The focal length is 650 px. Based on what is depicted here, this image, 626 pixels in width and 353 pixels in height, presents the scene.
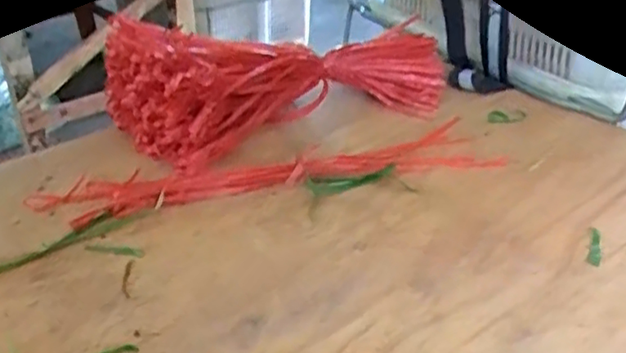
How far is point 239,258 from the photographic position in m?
0.451

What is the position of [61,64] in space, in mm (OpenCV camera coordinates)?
(-475, -212, 1230)

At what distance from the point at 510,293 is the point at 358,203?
0.465 feet

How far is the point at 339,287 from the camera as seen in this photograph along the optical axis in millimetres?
437

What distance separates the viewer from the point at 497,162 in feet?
1.883

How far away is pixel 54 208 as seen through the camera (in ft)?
1.702

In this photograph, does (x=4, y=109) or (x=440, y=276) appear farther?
(x=4, y=109)

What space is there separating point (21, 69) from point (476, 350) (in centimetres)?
106.0

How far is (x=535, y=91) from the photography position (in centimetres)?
69.8

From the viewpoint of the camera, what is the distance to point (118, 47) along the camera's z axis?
0.530 m

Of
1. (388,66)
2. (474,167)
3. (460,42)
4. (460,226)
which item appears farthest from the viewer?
(460,42)

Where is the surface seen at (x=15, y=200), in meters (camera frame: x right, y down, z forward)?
(-0.229, 0.019, 0.500)

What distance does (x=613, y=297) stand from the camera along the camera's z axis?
42.8 centimetres

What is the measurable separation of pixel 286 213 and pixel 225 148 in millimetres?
100

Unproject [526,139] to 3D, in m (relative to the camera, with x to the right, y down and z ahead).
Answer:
(0.201, -0.035, 0.610)

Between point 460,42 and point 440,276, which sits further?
point 460,42

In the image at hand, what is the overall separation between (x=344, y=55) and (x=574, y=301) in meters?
0.361

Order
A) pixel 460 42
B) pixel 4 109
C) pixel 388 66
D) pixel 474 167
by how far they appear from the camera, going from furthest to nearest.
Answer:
pixel 4 109 > pixel 460 42 > pixel 388 66 > pixel 474 167

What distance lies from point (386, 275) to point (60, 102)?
3.396 feet

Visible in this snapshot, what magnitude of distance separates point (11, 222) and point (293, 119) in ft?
0.878

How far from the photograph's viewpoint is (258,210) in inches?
19.87

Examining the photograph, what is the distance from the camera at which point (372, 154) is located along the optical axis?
1.897 feet
